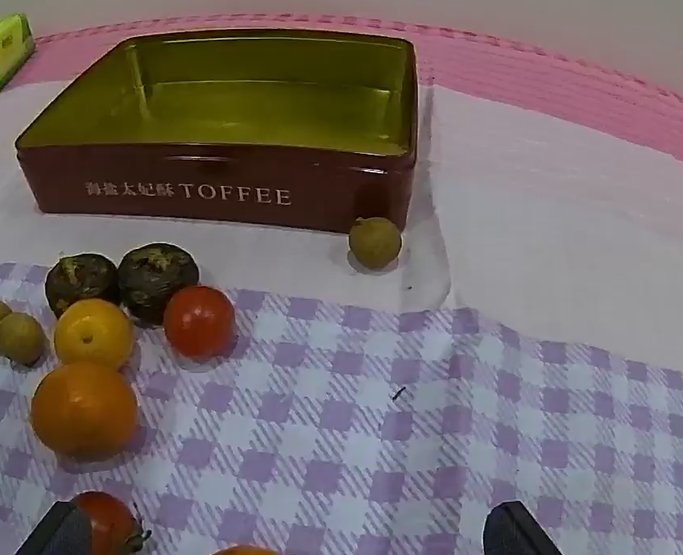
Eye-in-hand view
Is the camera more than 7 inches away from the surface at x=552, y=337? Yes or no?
yes
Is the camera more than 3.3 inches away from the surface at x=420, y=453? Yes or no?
yes
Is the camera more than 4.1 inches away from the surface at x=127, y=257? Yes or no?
yes
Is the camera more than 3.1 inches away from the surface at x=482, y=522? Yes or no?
yes
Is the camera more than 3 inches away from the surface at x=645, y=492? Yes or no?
yes
